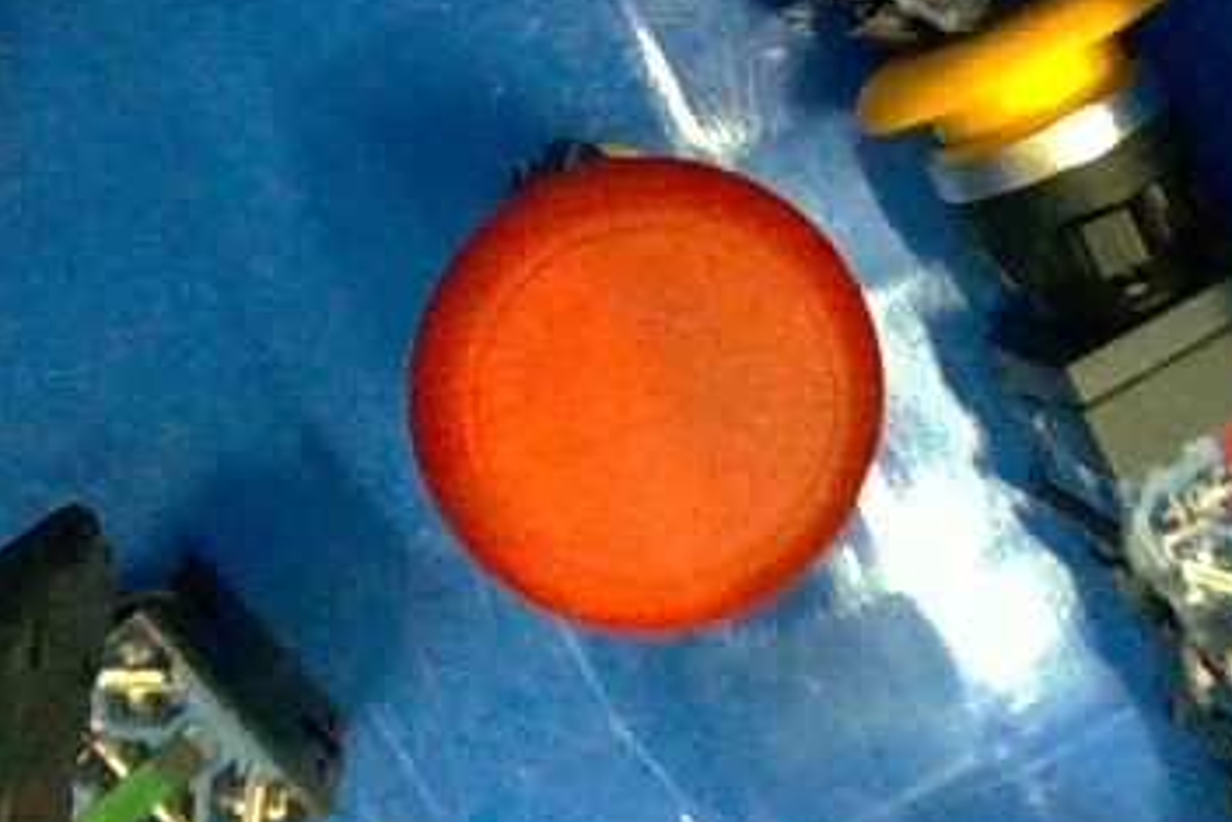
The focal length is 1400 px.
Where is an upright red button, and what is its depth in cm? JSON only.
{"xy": [645, 386], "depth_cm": 10.5}
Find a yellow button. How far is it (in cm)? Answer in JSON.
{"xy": [1030, 75], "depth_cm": 14.7}
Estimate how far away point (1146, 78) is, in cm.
15.1
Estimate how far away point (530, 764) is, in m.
0.181
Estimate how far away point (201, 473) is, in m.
0.177
